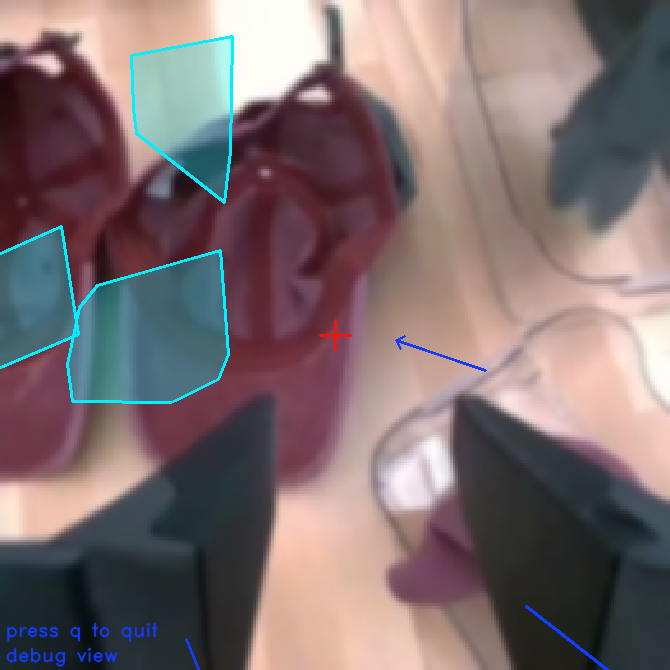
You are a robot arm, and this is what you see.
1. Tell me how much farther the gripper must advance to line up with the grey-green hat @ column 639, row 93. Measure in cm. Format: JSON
{"answer_cm": 23.3}
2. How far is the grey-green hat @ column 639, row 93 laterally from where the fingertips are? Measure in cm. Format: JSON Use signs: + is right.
{"right_cm": 15.8}
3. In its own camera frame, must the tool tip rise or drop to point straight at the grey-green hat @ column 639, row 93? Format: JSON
{"answer": "up"}
